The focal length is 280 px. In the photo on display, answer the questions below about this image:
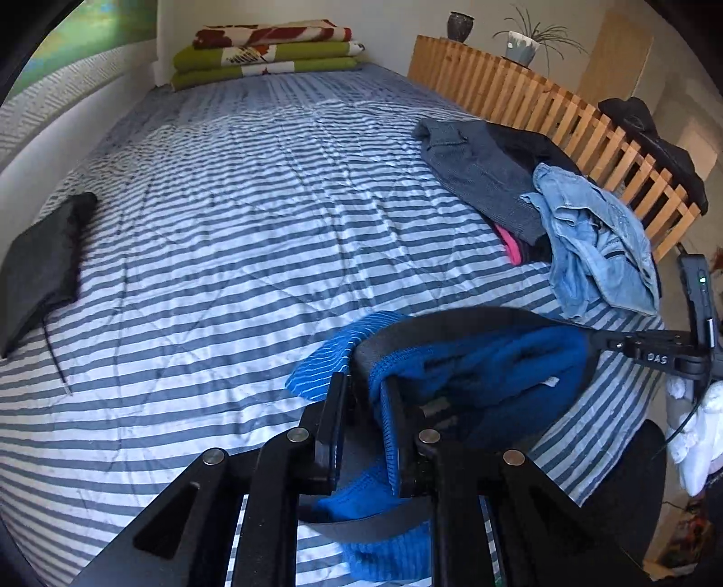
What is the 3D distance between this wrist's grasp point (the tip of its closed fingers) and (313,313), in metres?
0.153

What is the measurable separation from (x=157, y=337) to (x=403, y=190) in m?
0.381

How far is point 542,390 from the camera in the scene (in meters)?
0.161

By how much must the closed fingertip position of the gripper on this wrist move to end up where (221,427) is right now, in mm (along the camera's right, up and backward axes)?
(-121, -65, -73)

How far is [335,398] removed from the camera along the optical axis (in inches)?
3.67

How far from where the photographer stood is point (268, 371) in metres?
0.236

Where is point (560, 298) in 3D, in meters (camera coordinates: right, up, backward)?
(0.284, 0.019, -0.328)

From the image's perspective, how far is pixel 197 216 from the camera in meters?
0.321

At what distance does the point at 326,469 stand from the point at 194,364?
220 millimetres

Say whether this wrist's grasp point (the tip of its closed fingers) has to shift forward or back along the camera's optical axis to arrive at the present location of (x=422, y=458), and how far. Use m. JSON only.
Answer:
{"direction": "back", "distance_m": 0.061}

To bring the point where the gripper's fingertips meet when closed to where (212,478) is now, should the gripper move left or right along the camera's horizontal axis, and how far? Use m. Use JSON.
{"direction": "left", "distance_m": 0.039}

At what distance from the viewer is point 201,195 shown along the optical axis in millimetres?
343

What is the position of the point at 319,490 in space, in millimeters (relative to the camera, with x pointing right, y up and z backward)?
(-12, -48, -63)

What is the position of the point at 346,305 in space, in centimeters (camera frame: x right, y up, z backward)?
(-1.6, 0.6, -28.0)

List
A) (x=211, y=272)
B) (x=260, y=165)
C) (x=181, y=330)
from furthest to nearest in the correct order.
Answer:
1. (x=260, y=165)
2. (x=211, y=272)
3. (x=181, y=330)

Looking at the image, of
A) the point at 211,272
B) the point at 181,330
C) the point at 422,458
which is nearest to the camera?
the point at 422,458

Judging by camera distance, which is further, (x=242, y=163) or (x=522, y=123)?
(x=522, y=123)

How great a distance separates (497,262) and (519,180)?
0.187 m

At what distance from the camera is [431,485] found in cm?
6.2

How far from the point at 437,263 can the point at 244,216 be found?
254mm

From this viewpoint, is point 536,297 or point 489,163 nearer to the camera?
point 536,297

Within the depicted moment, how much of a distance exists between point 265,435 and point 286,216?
0.847 feet

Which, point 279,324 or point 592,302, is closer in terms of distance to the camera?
point 279,324

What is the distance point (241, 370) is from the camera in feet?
0.763

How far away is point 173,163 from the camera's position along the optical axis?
38.7 cm

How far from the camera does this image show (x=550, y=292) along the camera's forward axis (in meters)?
0.337

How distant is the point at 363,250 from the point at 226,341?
0.598 feet
